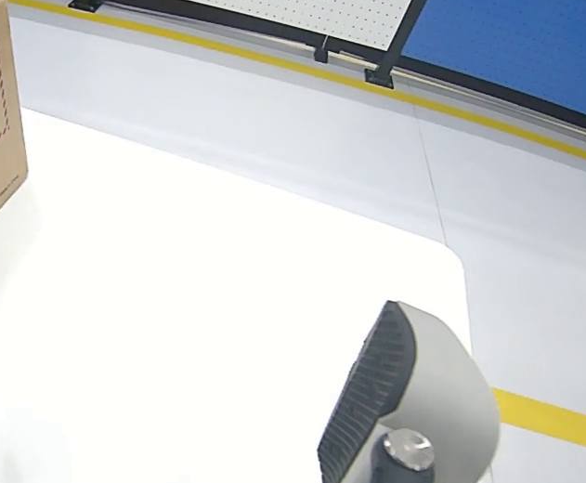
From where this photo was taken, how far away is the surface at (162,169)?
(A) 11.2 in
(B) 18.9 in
(B)
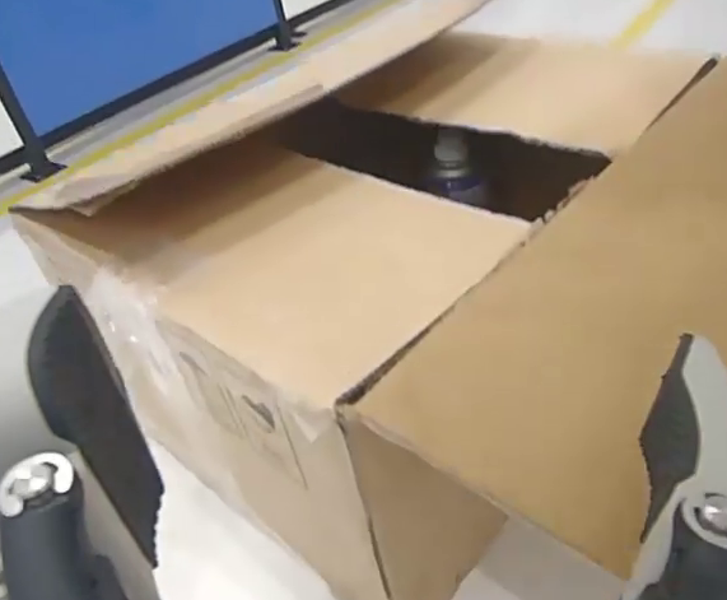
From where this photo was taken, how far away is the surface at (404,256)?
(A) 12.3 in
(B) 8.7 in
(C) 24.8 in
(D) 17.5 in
(B)
